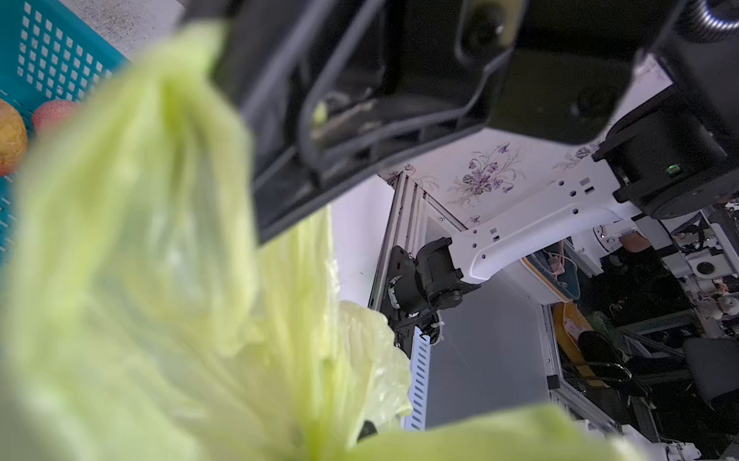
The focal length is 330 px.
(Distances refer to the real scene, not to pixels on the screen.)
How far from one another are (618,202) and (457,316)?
38.3 centimetres

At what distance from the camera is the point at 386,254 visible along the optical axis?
2.050 ft

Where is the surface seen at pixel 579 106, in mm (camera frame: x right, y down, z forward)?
(50, -27, 87)

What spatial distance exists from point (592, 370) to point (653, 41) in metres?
1.767

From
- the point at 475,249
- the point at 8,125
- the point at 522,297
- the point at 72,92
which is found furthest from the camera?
the point at 522,297

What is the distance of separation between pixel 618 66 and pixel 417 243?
634 millimetres

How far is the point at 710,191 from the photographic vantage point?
0.321 meters

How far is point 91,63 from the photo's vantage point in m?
0.322

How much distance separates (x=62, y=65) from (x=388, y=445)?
462mm

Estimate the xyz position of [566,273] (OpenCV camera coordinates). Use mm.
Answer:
(527, 114, 954)

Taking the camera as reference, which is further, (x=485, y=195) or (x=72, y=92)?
(x=485, y=195)

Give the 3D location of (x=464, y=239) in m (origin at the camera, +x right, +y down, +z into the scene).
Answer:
(0.136, 0.014, 0.502)

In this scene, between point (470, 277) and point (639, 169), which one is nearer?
point (639, 169)

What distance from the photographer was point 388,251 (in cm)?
63.3

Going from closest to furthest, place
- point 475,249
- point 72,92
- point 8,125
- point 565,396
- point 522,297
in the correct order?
1. point 8,125
2. point 72,92
3. point 475,249
4. point 565,396
5. point 522,297

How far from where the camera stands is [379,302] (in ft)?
1.812

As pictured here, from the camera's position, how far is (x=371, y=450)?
7.0 centimetres

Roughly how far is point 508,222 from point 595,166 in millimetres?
107

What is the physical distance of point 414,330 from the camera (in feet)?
1.857

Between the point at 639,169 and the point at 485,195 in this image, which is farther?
the point at 485,195

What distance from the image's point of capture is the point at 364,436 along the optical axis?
87 mm

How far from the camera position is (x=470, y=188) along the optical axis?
81.1 cm

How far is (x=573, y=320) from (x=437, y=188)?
1202 mm
